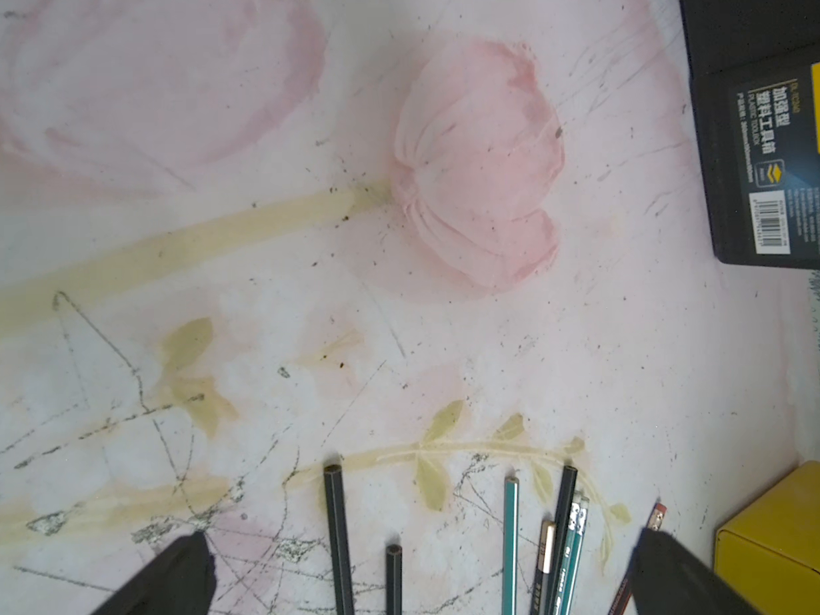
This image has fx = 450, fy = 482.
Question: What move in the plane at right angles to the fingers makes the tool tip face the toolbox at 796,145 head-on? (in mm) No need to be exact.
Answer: 222 mm to the right, 48 mm up

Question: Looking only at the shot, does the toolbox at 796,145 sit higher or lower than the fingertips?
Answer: higher

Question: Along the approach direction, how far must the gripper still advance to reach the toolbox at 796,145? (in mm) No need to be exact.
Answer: about 215 mm

